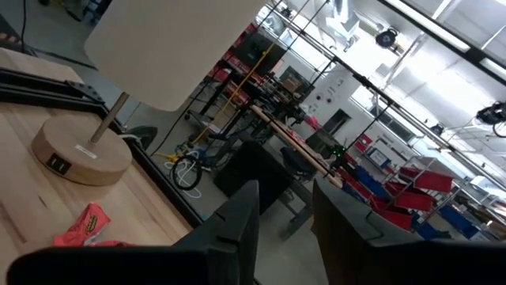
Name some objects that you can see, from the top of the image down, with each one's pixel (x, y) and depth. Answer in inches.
1. computer monitor: [251, 50]; 122.0 in
2. table lamp: [156, 52]; 13.2 in
3. wooden workbench: [281, 128]; 109.9 in
4. red storage bin: [428, 180]; 130.6 in
5. red storage bin: [357, 187]; 135.9 in
6. blue storage bin: [375, 187]; 134.7 in
7. red storage bin: [413, 198]; 129.6 in
8. wooden workbench: [37, 204]; 12.5 in
9. red candy wrapper: [92, 219]; 13.1 in
10. blue storage bin: [468, 229]; 137.8 in

